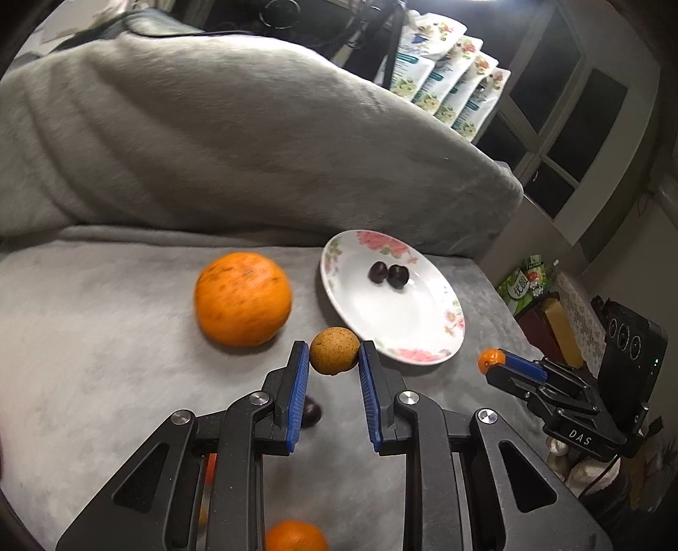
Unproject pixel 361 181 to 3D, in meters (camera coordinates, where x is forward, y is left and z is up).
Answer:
(0.251, -0.028, 0.102)

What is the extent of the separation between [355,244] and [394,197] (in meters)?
0.073

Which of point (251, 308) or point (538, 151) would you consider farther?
point (538, 151)

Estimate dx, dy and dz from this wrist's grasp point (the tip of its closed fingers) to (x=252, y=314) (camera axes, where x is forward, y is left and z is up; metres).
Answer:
(0.029, 0.052, 0.014)

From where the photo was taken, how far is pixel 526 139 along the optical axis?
121.3cm

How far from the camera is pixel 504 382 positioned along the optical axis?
159 mm

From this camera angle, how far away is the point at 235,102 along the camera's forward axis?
0.147 m

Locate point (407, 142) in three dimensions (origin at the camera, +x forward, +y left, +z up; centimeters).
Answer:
(23.6, -7.6, 14.5)

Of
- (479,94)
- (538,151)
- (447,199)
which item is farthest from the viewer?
(538,151)

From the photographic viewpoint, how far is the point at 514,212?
1.343ft

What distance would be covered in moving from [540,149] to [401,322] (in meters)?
2.071

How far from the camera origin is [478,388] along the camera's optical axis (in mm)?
250

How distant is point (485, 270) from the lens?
615mm

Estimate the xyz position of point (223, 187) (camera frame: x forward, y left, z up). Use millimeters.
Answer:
(201, 95, 81)

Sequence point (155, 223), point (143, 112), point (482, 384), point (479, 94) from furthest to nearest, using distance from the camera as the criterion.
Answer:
point (479, 94) > point (482, 384) > point (155, 223) > point (143, 112)

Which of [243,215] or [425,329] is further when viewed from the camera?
[425,329]

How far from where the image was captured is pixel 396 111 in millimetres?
209

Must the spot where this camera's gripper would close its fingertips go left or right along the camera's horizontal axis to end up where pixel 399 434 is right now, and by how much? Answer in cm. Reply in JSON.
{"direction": "right", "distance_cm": 2.0}

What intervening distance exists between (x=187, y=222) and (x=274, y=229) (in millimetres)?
96

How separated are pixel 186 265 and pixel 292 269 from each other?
10.8cm

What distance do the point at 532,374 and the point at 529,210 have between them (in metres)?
0.477

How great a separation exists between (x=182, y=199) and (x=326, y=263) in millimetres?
150

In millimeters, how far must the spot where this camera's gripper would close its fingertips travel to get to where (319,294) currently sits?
131

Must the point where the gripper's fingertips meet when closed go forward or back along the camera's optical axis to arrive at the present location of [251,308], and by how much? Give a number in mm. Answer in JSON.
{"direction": "forward", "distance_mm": 29}

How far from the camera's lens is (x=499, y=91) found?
1.165ft

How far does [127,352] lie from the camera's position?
5.52 inches

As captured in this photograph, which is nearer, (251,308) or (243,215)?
(251,308)
